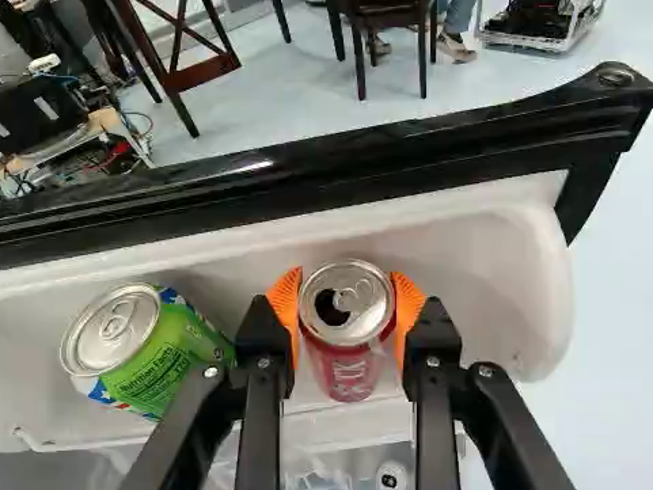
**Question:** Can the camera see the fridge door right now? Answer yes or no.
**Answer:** Yes.

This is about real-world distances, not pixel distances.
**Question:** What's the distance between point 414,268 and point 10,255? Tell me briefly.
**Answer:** The distance of point 414,268 from point 10,255 is about 23.2 centimeters.

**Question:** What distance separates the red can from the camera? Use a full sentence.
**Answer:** By my estimate, the red can is 18.7 centimeters from the camera.

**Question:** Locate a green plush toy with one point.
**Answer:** I can't see the green plush toy here.

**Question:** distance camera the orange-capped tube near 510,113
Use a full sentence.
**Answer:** I don't see the orange-capped tube anywhere in the frame.

